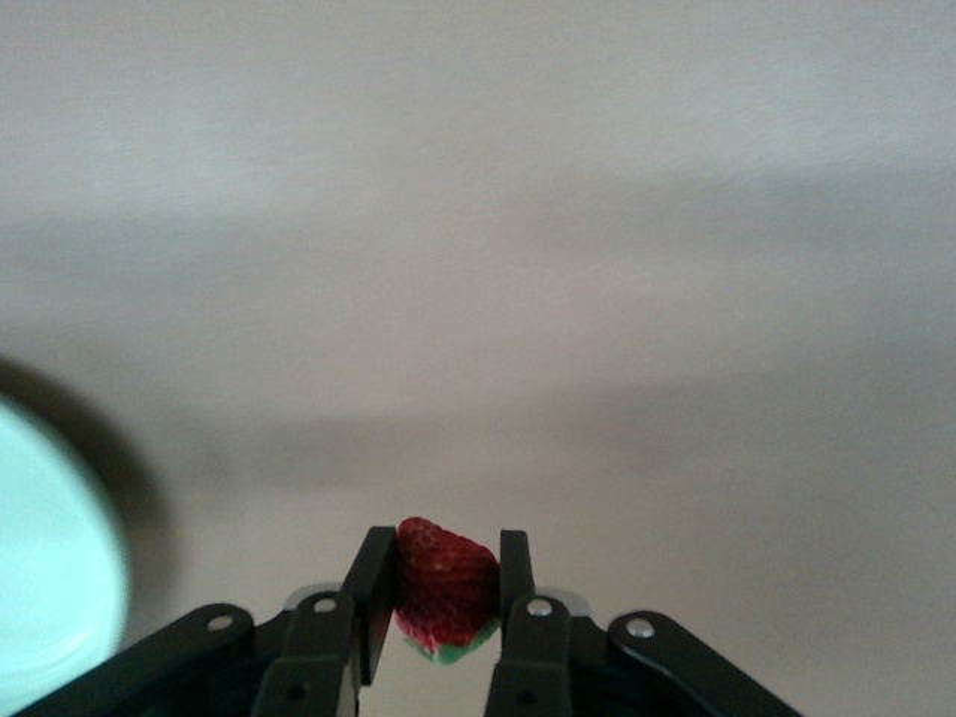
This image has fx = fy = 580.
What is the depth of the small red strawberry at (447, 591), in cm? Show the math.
Actual size ≈ 3.2 cm
Edge pixels: (446, 662), (449, 532)
Size in pixels = √((449 − 446)² + (662 − 532)²) = 130 px
Distance from the camera = focal length × actual size / size in pixels = 580 × 3.2 / 130 = 14.3 cm
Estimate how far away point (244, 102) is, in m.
0.23
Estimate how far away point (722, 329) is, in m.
0.26
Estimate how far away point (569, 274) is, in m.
0.25
